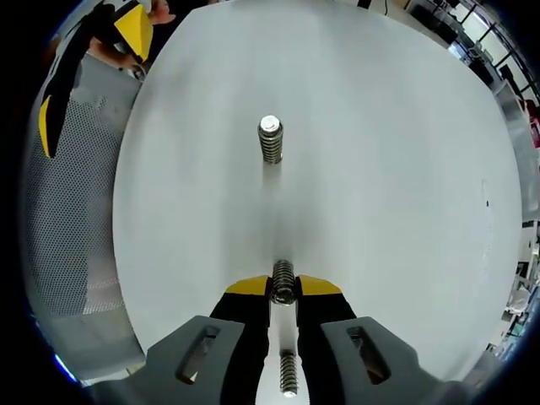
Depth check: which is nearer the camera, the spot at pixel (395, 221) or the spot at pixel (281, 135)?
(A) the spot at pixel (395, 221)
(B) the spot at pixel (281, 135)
B
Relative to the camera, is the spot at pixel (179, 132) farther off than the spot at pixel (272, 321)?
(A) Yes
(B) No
A
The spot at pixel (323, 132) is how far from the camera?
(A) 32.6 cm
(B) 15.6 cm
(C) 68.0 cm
B
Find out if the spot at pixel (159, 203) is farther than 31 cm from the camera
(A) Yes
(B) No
B
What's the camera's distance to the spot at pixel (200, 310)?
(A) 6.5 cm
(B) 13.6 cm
B
